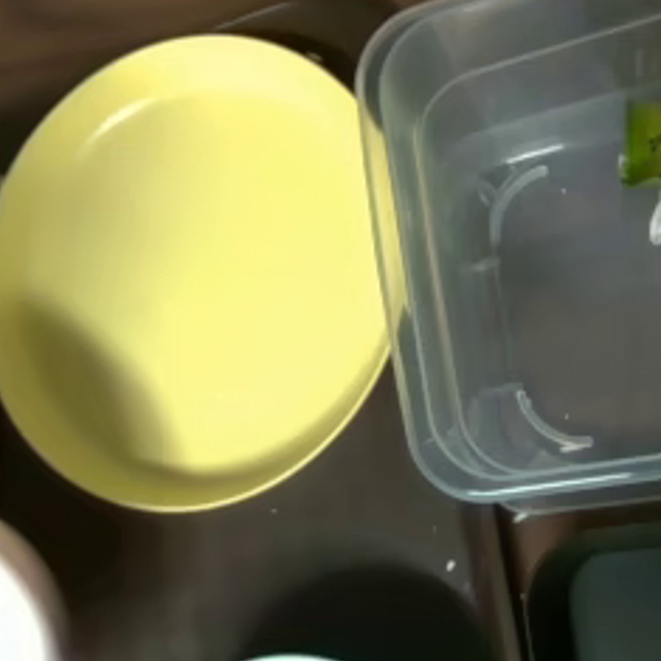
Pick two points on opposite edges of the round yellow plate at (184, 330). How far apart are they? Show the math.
True size ≈ 18.5 cm
Edge pixels: (147, 49), (206, 506)
Size in the image = sqrt((206 - 147)^2 + (506 - 49)^2) = 461 px
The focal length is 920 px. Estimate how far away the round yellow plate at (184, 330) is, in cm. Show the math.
Depth = focal length * true size / size in the image = 920 * 18.5 / 461 = 36.9 cm
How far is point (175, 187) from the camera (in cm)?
37.6
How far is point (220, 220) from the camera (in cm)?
36.8
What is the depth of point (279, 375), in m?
0.356
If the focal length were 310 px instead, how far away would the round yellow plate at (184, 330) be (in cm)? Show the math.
Depth = focal length * true size / size in the image = 310 * 18.5 / 461 = 12.4 cm
